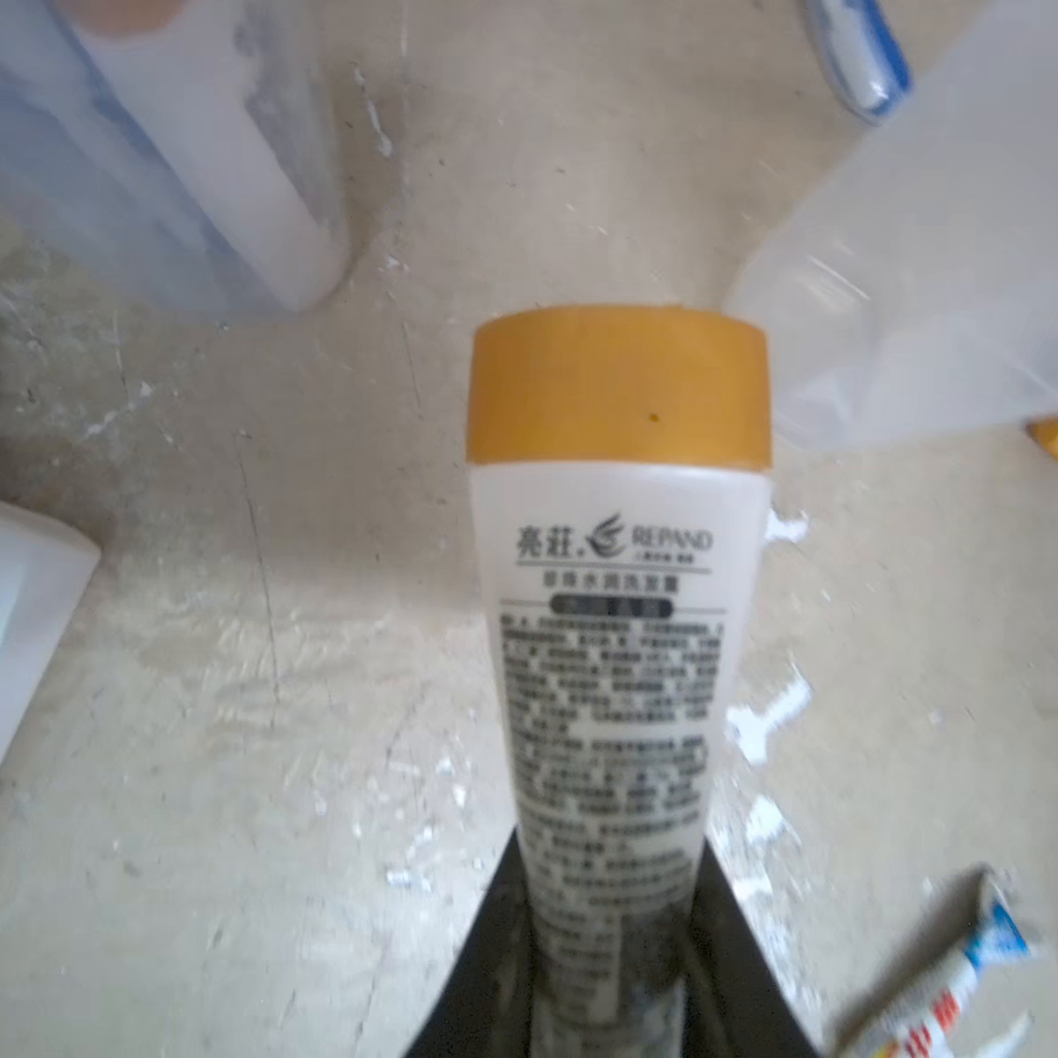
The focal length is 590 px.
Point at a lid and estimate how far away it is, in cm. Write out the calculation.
Position in the image: (622, 383)
Edge pixels: (470, 383), (769, 390)
Apparent size = √((769 - 470)² + (390 - 383)²) = 299 px
Actual size ≈ 3.8 cm
Distance = focal length · actual size / apparent size = 590 · 3.8 / 299 = 7.5 cm
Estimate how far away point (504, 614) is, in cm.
7.3
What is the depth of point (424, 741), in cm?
18.1
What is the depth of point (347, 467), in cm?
17.7
